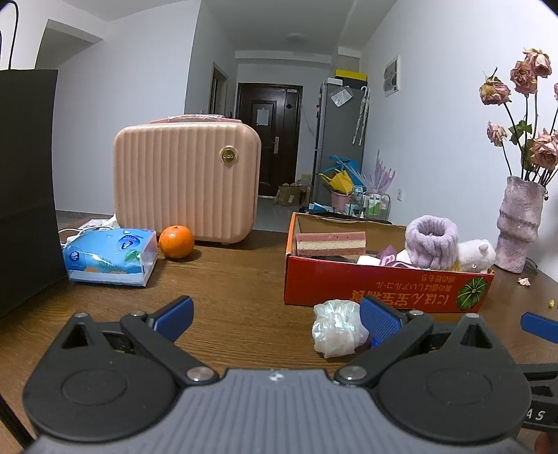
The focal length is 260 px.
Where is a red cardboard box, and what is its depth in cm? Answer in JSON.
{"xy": [313, 281], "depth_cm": 32.1}
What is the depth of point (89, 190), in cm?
266.6
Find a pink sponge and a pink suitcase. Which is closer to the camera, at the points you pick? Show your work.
Pink sponge: pixel (347, 243), depth ≈ 36.0 cm
Pink suitcase: pixel (187, 170), depth ≈ 45.4 cm
Comparison: 36.0 < 45.4
Answer: pink sponge
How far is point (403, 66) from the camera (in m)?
1.611
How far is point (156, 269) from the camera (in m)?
0.395
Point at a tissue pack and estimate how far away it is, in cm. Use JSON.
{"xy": [119, 256], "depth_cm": 31.6}
